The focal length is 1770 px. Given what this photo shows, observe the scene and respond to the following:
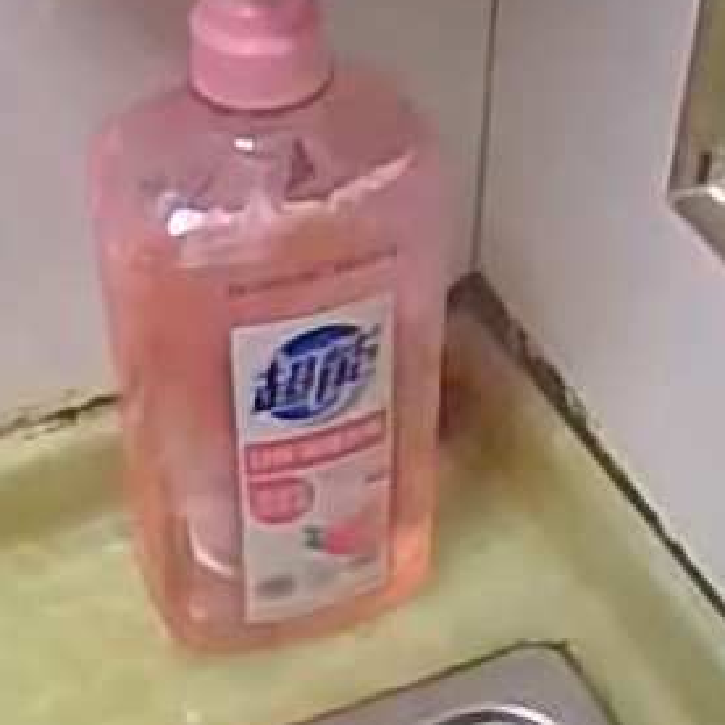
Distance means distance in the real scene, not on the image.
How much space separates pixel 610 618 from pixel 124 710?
0.532 feet

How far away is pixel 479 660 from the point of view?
0.581 meters

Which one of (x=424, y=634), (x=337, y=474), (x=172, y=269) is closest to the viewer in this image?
(x=172, y=269)

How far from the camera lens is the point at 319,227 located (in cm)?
46.5

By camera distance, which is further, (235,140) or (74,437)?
(74,437)

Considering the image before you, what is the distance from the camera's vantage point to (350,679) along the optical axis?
57.4 centimetres

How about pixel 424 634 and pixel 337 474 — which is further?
pixel 424 634

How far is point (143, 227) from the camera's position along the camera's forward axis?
46.8 cm

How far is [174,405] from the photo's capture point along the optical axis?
1.714ft

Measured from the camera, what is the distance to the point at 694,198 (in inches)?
19.78

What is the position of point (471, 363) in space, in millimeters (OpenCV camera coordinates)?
(40, 1, 658)

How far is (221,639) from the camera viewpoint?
57.9 cm

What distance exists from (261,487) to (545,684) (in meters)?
0.123

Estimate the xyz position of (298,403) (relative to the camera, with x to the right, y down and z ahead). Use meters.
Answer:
(-0.018, 0.012, 0.502)

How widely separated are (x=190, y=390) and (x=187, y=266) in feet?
0.177

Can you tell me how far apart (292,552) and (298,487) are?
3.2 cm

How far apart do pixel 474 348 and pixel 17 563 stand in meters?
0.184

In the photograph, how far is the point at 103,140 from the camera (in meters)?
0.493

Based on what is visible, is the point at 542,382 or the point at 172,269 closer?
the point at 172,269

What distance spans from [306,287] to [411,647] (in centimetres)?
16.1

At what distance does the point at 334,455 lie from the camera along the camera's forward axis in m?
0.522

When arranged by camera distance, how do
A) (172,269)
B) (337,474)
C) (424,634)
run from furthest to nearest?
(424,634), (337,474), (172,269)

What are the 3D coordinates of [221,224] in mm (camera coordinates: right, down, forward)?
(-37, -36, 465)
